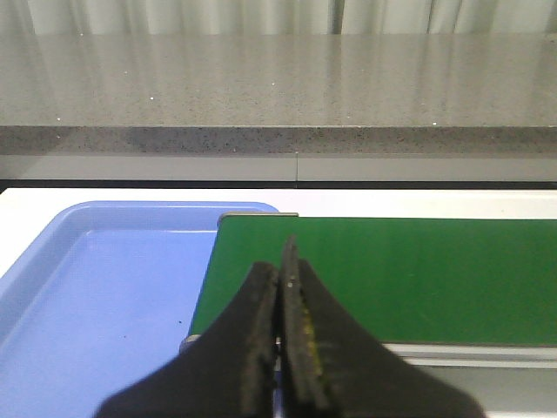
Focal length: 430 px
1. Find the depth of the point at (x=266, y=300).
Approximately 9.0cm.
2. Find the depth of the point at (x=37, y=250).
Approximately 43.5cm.
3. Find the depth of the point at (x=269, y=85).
Approximately 68.1cm.
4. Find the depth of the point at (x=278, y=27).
Approximately 101.6cm.
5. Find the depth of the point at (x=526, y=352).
Approximately 28.4cm.
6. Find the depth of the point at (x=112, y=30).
Approximately 101.0cm.
